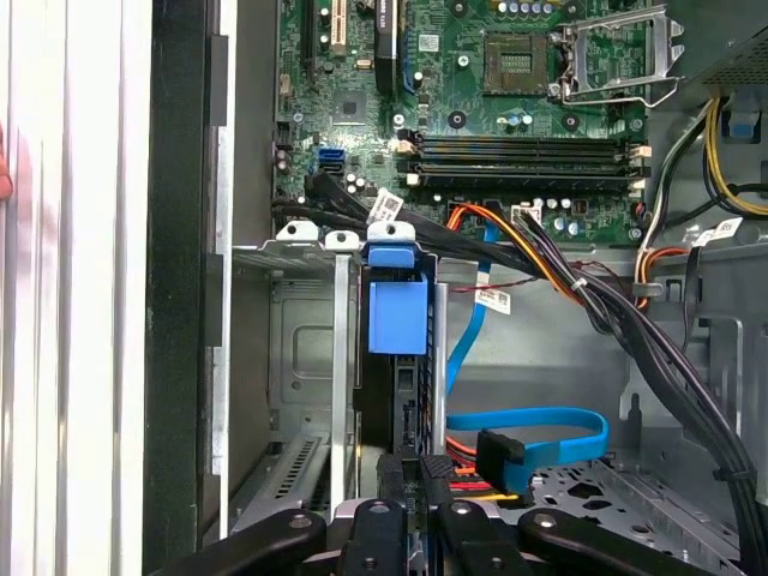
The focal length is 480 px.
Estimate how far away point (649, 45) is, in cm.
30.1
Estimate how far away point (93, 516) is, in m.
0.335
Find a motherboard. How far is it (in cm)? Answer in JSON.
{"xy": [427, 101], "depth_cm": 31.4}
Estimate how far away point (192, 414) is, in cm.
15.8
